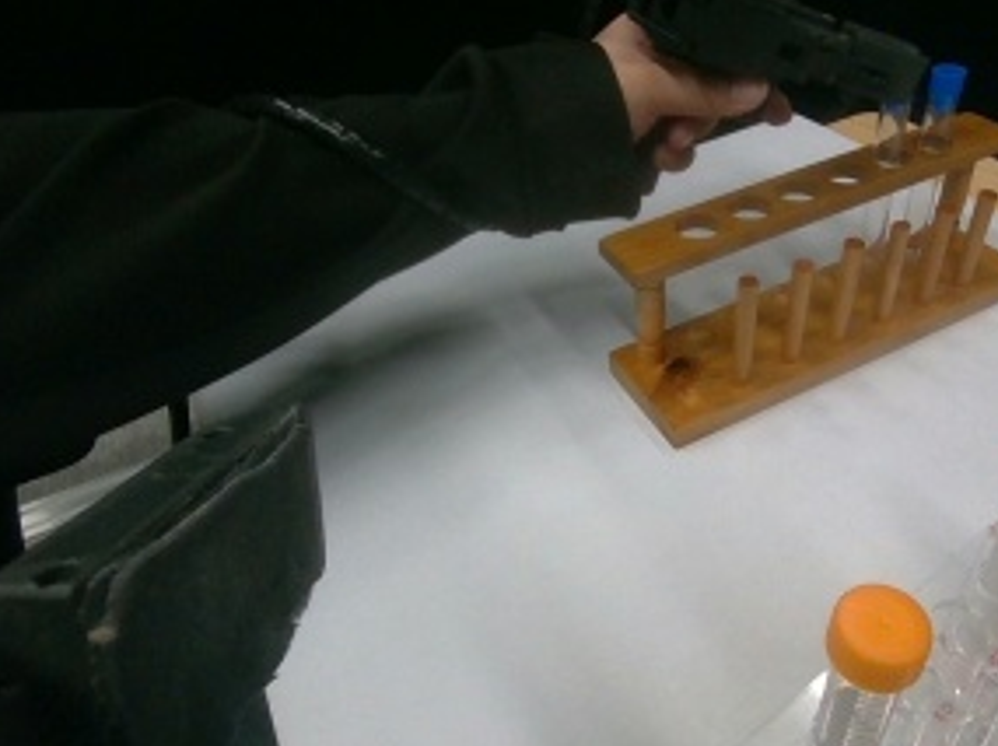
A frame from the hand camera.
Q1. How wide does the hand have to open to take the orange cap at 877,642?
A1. 2.1 centimetres

